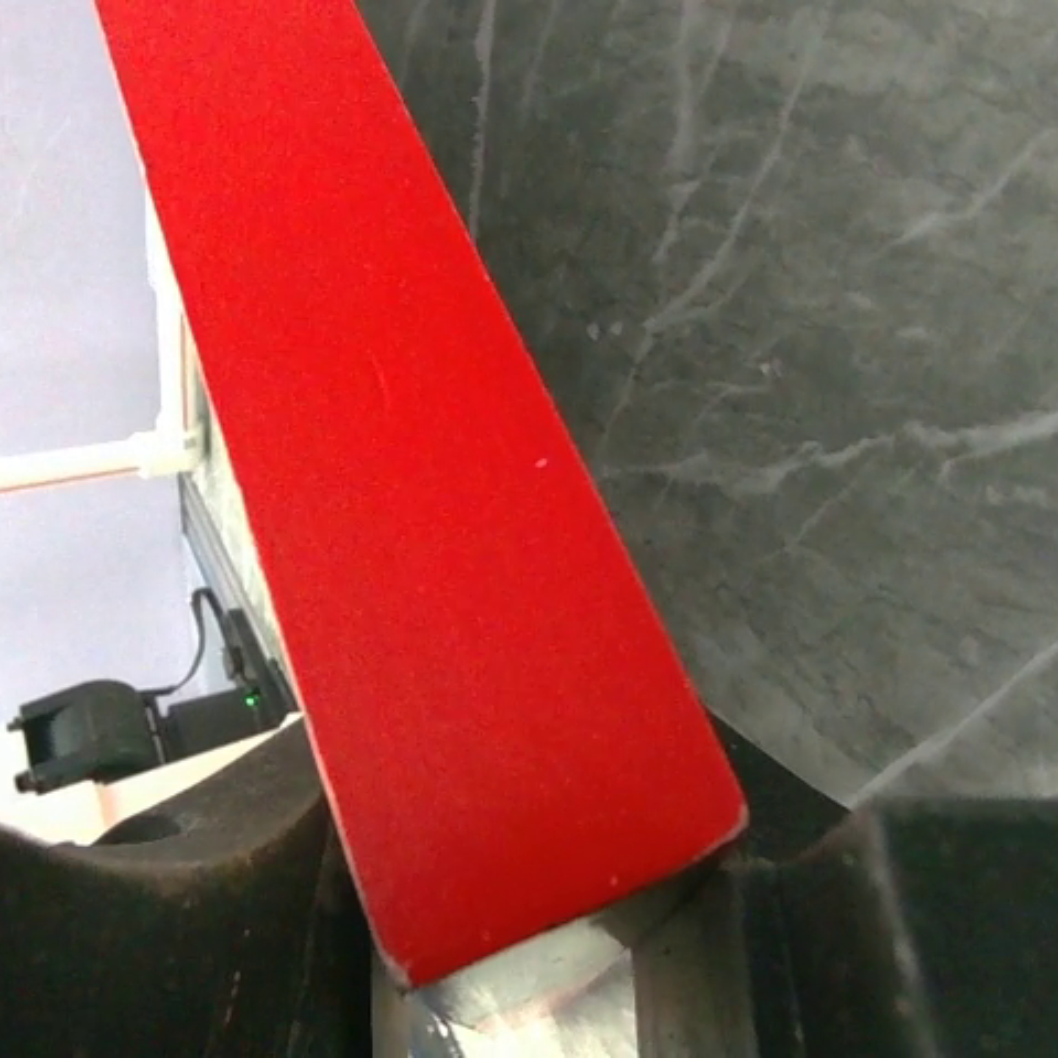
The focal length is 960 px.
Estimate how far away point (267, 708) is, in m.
0.642
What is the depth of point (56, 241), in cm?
70.5
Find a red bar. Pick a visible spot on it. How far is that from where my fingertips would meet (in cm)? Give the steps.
Where the fingertips would meet: pixel (537, 645), depth ≈ 14.9 cm
Red bar: pixel (527, 776), depth ≈ 7.2 cm
Forward = object depth − fingertip depth = 7.2 − 14.9 = -7.7 cm
Right of the fingertips ≈ 0.2 cm
Down from the fingertips ≈ 0.0 cm
Total distance = √(forward² + right² + down²) = √((-7.7)² + 0.2² + 0.0²) = 7.7 cm
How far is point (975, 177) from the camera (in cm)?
14.1
